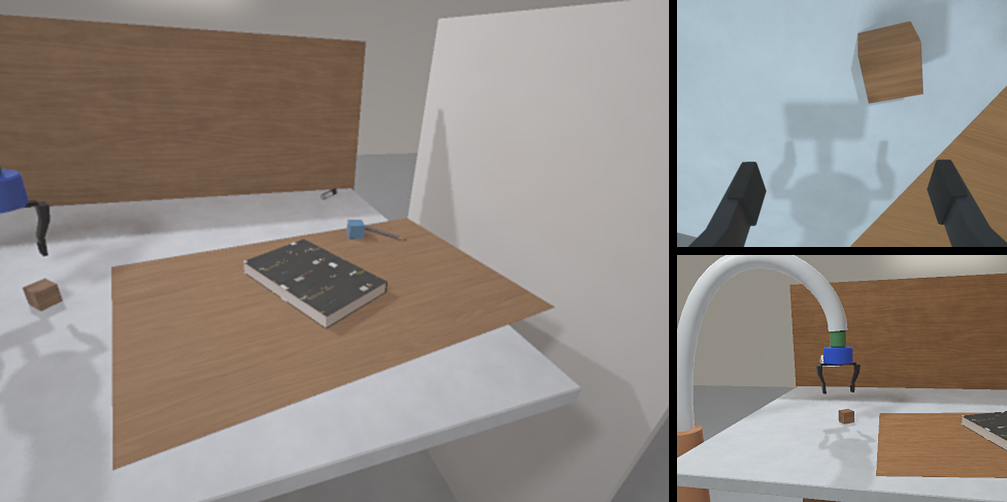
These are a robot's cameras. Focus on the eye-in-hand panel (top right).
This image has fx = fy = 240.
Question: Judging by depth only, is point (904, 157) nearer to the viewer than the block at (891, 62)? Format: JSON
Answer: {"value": false}

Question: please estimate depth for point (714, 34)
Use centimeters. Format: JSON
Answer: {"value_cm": 16.1}

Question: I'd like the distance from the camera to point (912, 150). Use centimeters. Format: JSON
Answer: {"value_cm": 22.4}

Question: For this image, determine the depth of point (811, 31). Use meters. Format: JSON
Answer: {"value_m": 0.156}

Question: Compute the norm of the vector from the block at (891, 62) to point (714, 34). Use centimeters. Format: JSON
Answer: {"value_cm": 11.9}

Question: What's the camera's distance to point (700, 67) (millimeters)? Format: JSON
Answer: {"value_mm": 178}

